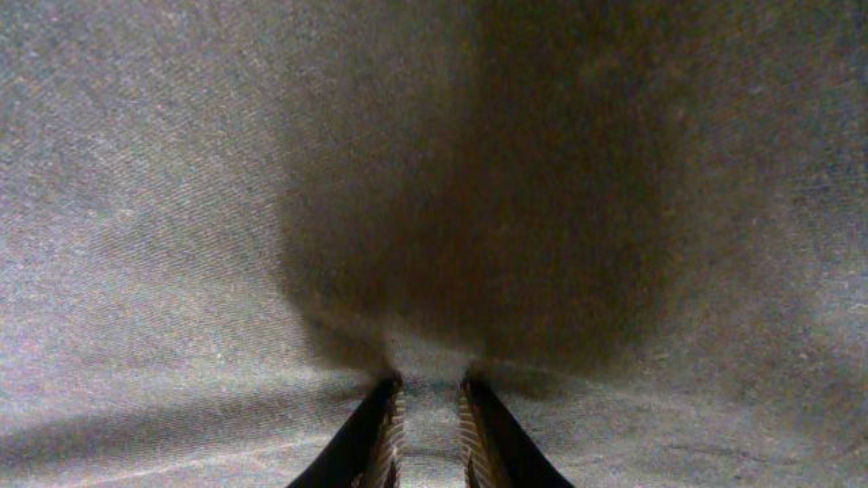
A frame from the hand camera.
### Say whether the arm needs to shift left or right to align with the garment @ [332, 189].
Left.

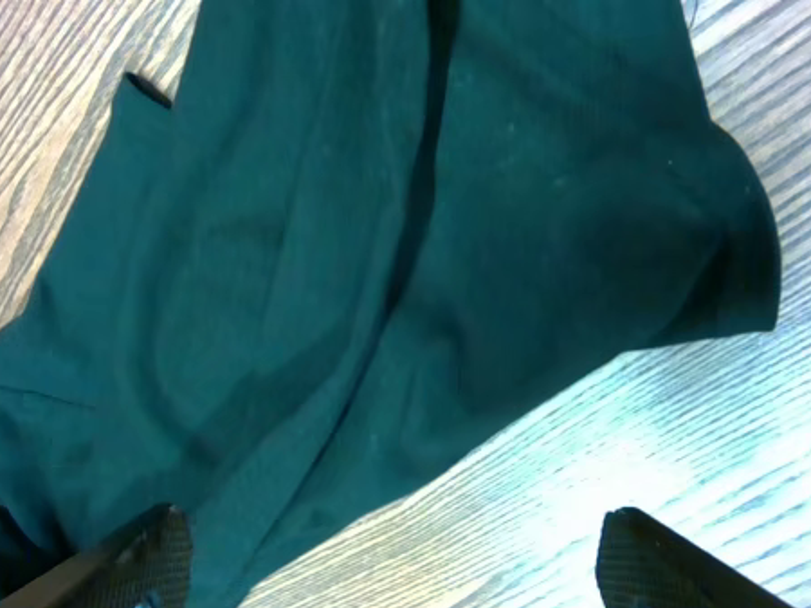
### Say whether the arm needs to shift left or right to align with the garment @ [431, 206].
Right.

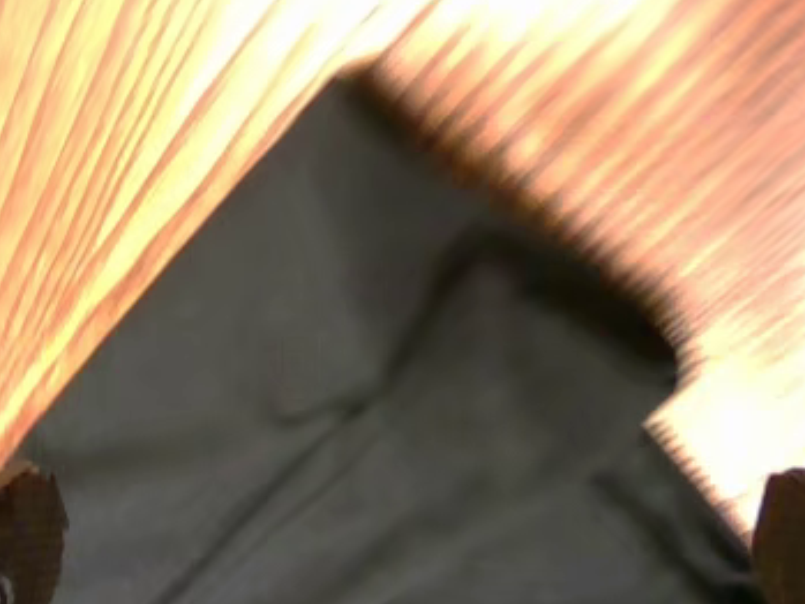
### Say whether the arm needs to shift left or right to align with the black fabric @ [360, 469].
Left.

